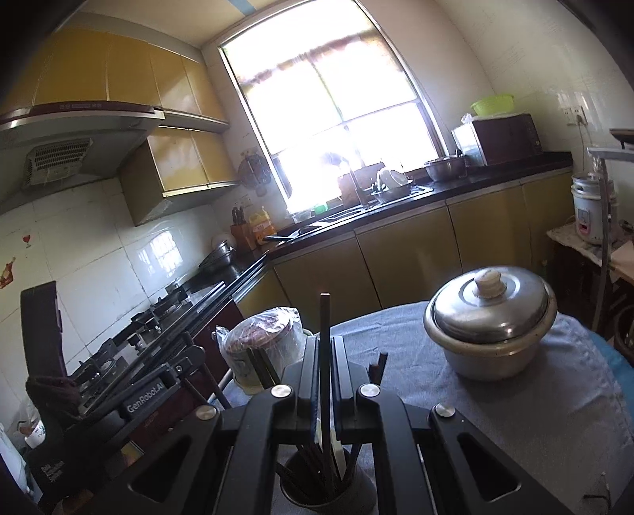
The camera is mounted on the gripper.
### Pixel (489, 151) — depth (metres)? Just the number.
0.879

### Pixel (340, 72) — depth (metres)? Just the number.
1.216

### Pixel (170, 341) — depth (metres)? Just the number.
0.540

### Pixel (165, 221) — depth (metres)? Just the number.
1.226

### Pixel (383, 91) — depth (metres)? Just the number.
1.235

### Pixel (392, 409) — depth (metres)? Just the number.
0.066

